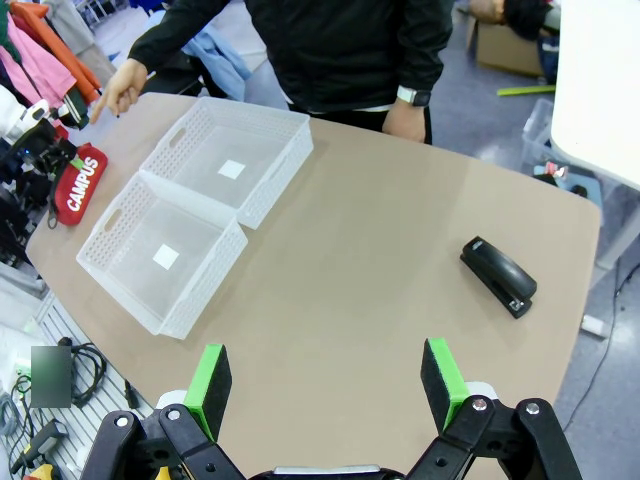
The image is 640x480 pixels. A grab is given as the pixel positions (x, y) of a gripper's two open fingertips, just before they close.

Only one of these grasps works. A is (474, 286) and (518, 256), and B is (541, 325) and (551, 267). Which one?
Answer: A

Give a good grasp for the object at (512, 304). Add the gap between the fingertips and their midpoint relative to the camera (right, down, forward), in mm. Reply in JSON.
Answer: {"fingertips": [[481, 293], [520, 259]], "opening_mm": 76, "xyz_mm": [235, 38, 431]}

